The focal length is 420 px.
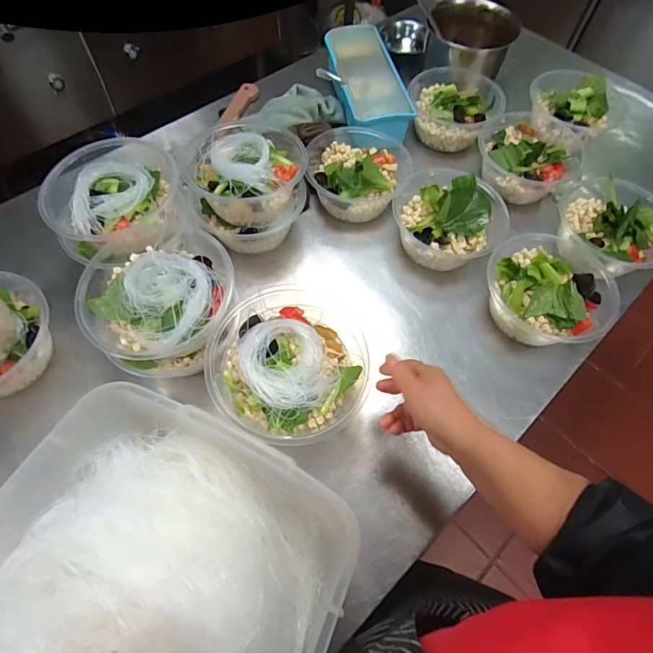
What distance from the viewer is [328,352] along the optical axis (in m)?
0.46

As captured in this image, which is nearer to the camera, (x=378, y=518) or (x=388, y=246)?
(x=378, y=518)

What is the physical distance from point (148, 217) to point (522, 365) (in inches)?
20.79

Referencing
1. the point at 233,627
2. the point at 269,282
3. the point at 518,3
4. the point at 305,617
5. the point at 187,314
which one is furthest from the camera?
the point at 518,3

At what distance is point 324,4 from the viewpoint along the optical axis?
1.86m

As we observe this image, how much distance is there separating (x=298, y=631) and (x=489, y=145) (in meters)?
0.73

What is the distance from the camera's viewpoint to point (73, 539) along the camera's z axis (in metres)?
0.33

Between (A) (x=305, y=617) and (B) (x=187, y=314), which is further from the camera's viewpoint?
(B) (x=187, y=314)

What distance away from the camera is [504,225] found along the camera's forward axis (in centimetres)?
60.7

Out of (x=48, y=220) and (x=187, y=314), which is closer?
(x=187, y=314)

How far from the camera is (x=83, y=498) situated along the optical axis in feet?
1.18

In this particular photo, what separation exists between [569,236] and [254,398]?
0.51 meters

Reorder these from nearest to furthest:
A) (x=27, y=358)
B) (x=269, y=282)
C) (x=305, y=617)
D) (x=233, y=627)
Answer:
(x=233, y=627)
(x=305, y=617)
(x=27, y=358)
(x=269, y=282)

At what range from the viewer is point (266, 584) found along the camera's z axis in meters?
0.34

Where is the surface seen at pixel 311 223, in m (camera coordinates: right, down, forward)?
(-0.025, -0.167, 0.678)

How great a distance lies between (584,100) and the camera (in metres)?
0.74

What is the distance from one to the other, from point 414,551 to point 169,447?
286 mm

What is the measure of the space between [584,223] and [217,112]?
66.6cm

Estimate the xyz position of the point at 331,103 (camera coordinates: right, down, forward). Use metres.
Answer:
(0.009, -0.411, 0.770)

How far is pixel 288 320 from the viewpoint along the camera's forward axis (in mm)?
440

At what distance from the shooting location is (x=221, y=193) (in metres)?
0.55

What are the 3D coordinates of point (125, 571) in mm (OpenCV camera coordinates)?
(-153, 186, 316)

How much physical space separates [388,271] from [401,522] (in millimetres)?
344
